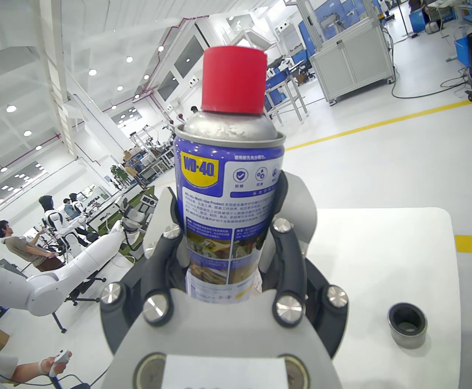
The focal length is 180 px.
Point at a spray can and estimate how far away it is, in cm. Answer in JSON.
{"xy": [228, 149], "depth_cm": 7.8}
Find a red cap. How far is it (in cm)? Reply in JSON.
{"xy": [233, 87], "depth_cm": 7.8}
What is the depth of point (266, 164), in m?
0.084
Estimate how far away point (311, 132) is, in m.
2.647
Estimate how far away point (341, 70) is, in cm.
260.9
